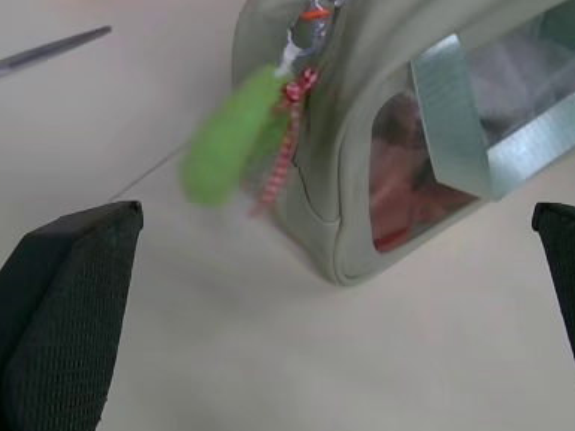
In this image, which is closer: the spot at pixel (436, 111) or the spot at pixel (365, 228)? The spot at pixel (436, 111).
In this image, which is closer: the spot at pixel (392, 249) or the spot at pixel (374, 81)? The spot at pixel (374, 81).
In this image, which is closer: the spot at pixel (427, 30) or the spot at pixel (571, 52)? The spot at pixel (427, 30).
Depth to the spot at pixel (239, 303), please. 0.314 metres.
